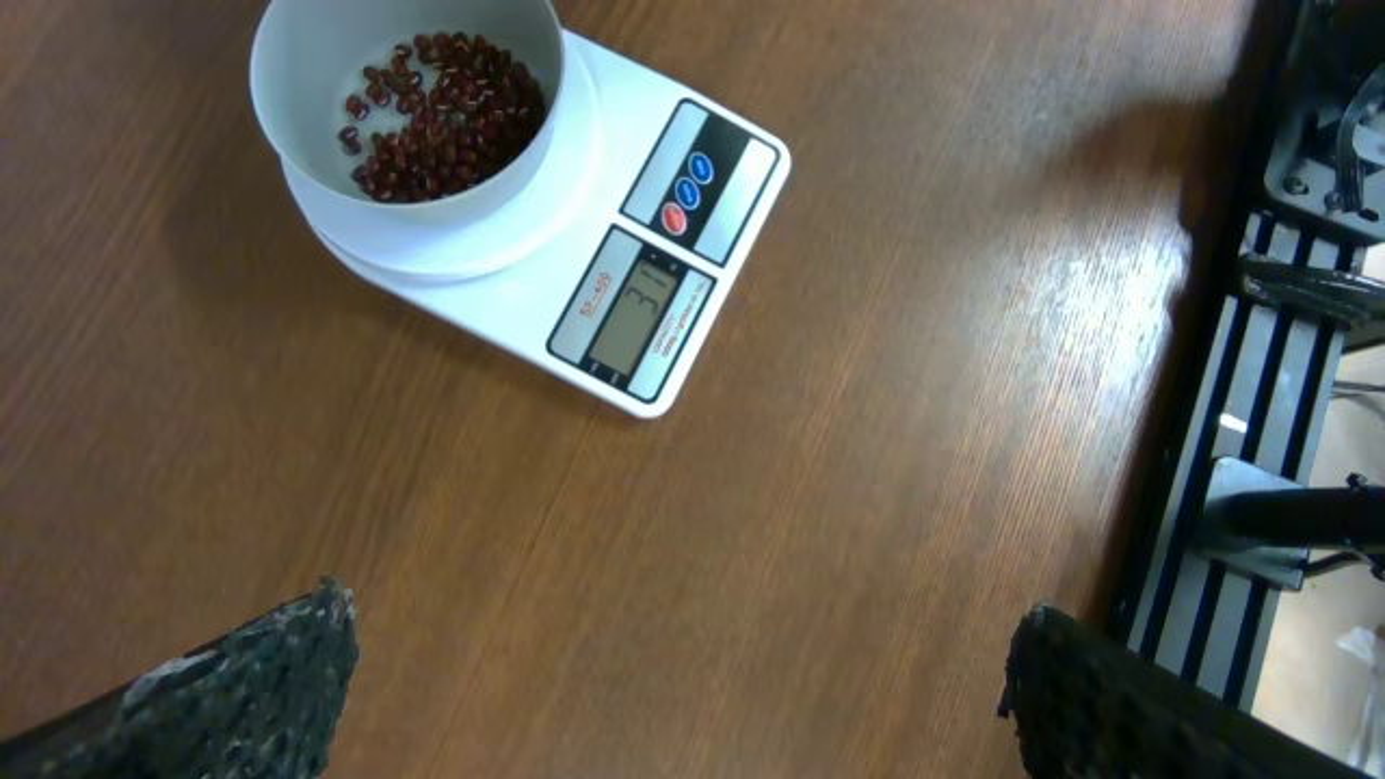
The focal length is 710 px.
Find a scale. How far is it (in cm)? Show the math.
Pixel: (589, 273)
Edges: (459, 325), (598, 46)
Size in the image = sqrt((598 - 459)^2 + (325 - 46)^2) = 312 px
True size ≈ 15.3 cm
Depth = focal length * true size / size in the image = 710 * 15.3 / 312 = 34.8 cm
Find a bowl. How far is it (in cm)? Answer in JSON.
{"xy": [319, 35], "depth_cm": 29.0}
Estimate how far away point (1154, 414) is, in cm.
34.5
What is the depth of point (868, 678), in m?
0.318
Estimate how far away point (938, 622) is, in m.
0.324
